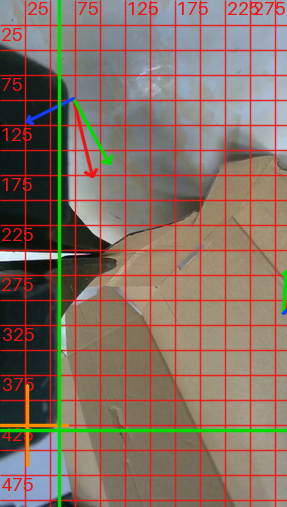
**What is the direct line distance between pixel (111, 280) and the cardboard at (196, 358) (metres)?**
That's roughly 0.098m.

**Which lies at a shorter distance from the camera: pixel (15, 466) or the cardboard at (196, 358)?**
That's the cardboard at (196, 358).

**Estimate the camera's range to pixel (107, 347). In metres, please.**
I'd estimate 0.251m.

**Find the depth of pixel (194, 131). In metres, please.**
I'd say 0.134m.

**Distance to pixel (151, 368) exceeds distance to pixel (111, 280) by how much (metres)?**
Just about 0.065m.

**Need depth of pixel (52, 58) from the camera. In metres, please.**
Estimated at 0.110m.

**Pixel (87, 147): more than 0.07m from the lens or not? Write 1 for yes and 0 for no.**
1

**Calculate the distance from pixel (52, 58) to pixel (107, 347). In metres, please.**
Roughly 0.223m.

